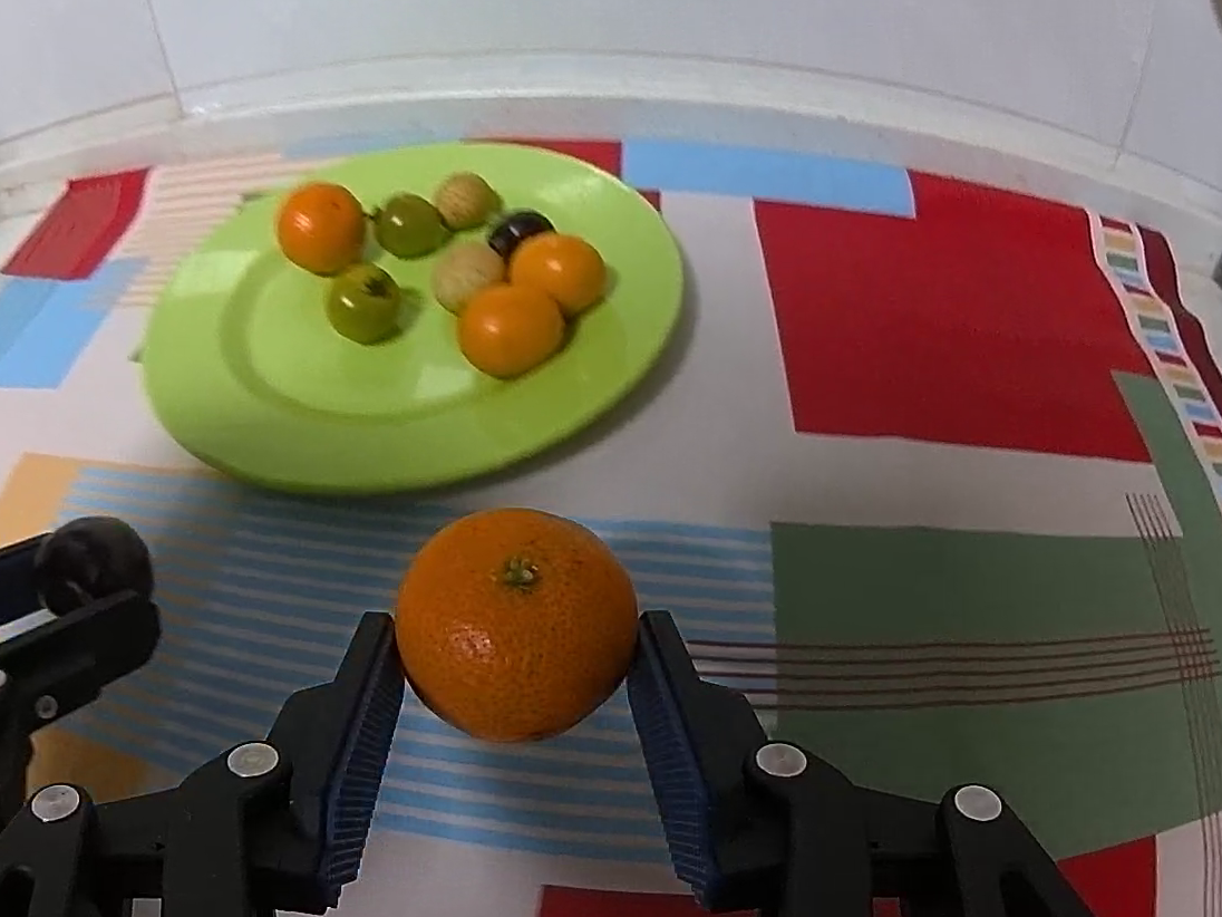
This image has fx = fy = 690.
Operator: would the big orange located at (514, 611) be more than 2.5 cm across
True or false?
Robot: true
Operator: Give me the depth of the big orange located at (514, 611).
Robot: roughly 10.2 cm
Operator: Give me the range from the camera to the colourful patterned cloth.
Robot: roughly 20.1 cm
